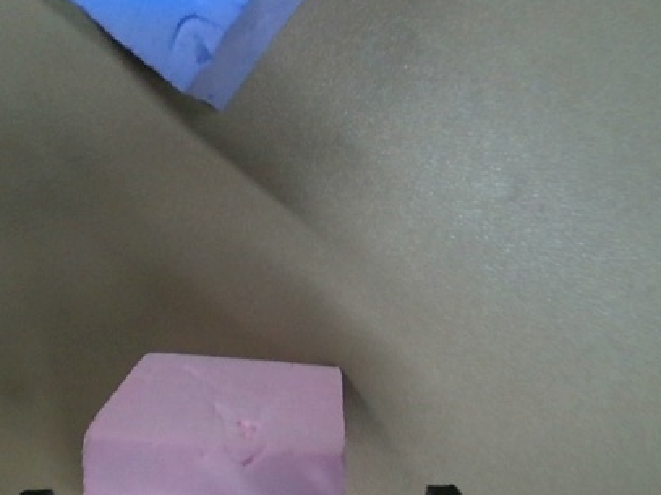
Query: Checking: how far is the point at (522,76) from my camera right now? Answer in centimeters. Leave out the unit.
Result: 18.8
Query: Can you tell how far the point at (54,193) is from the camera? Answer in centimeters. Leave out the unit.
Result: 18.8
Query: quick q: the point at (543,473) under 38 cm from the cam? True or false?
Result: true
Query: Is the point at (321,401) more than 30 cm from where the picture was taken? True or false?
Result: false
